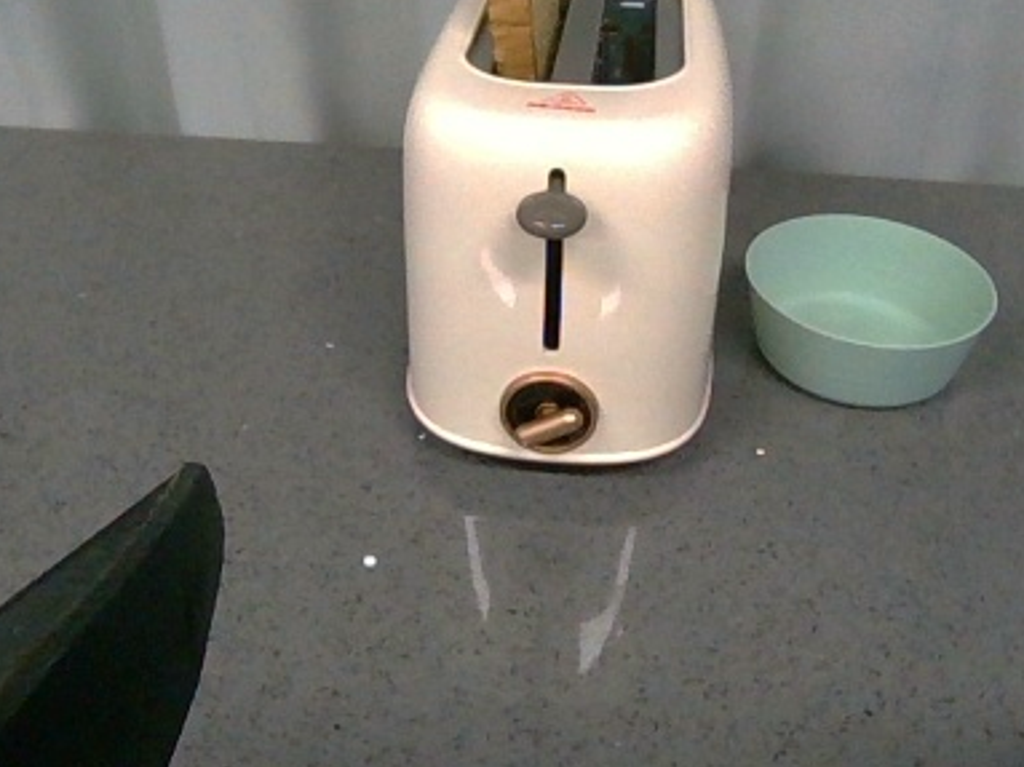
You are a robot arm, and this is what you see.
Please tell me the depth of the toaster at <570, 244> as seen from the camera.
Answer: About 38.1 cm.
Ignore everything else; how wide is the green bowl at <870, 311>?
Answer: About 11.3 cm.
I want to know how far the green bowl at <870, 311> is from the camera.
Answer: About 56.3 cm.
